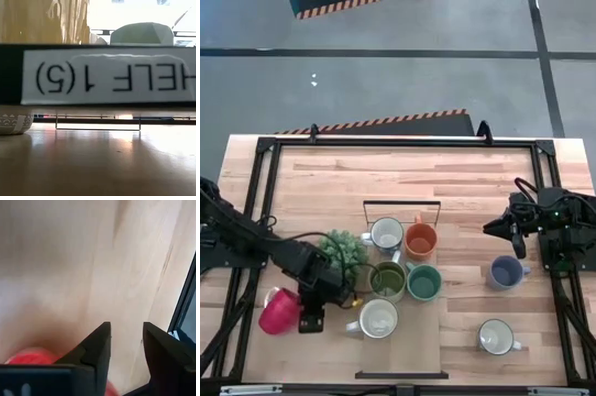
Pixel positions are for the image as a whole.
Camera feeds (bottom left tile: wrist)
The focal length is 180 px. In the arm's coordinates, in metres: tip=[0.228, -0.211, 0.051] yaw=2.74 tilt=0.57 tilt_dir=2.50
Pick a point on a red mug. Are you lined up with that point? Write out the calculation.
Red mug: at (28, 358)
Where the gripper would land: (87, 293)
Error right in the picture ≈ -0.060 m
Error up in the picture ≈ -0.046 m
Picture right, in the arm's axes = (cos(yaw), sin(yaw)) = (cos(2.74), sin(2.74)) = (-0.920, 0.391)
Picture up, in the arm's axes = (-sin(yaw), cos(yaw)) = (-0.391, -0.920)
Move = error right * picture right + error up * picture up = -0.060 * (-0.920, 0.391) + (-0.046) * (-0.391, -0.920) = (0.073, 0.019) m
New position = tip + move = (0.228, -0.211) + (0.073, 0.019) = (0.301, -0.192) m
Length of the move = sqrt(0.073^2 + 0.019^2) = 0.075 m
Lined up (within 0.02 m)? 0.075 >= 0.02, so no
